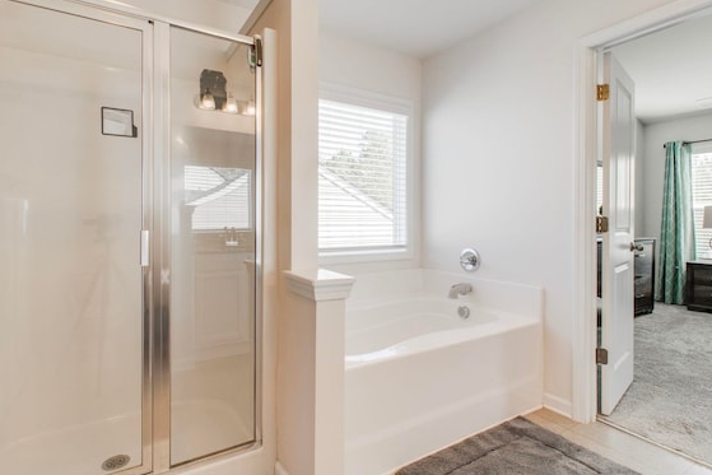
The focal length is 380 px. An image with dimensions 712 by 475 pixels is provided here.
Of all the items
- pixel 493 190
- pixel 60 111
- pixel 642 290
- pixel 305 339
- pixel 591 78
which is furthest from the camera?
pixel 642 290

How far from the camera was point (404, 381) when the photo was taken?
1.77 m

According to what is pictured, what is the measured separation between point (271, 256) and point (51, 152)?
4.07 ft

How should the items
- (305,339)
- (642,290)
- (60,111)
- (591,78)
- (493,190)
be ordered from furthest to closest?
(642,290), (493,190), (591,78), (60,111), (305,339)

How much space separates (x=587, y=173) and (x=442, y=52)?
1501 millimetres

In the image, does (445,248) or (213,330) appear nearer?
(213,330)

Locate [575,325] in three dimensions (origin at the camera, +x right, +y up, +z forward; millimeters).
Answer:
(1232, -494, 2206)

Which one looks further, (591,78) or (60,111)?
(591,78)

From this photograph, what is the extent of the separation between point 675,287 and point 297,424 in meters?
5.55

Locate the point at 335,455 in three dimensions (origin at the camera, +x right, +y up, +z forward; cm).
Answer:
(-8, -82, 143)

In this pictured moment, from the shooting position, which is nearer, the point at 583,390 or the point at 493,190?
the point at 583,390

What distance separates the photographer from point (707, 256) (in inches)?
196

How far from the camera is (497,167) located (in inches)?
102

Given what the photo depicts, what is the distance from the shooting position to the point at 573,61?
2148 millimetres

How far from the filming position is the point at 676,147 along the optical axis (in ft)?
16.4

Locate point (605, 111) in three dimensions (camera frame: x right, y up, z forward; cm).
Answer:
(139, 71, 215)

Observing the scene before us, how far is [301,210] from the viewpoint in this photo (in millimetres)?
1589

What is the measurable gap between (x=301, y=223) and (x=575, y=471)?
1618mm

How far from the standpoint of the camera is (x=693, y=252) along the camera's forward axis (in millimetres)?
5027

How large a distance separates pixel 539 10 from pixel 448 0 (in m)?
0.56

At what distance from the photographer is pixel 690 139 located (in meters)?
4.97

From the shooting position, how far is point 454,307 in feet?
9.28

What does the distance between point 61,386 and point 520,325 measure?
2.47 meters
